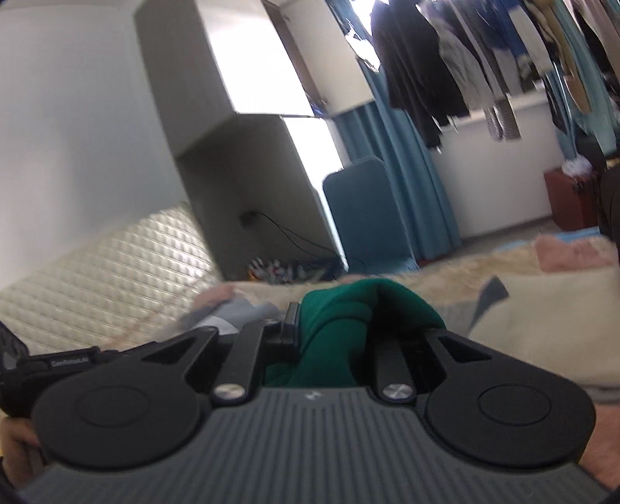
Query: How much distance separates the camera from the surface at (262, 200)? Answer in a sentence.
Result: Measured from the camera, the surface at (262, 200) is 1.75 m away.
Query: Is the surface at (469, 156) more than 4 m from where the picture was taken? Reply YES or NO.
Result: NO
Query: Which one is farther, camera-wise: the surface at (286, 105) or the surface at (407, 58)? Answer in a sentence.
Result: Given the surface at (286, 105) and the surface at (407, 58), the farther one from the lens is the surface at (286, 105).
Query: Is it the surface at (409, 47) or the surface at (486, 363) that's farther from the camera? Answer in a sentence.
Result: Between the surface at (409, 47) and the surface at (486, 363), the greater distance from the camera belongs to the surface at (409, 47).
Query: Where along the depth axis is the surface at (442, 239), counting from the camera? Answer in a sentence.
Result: The surface at (442, 239) appears at a camera distance of 2.35 m.
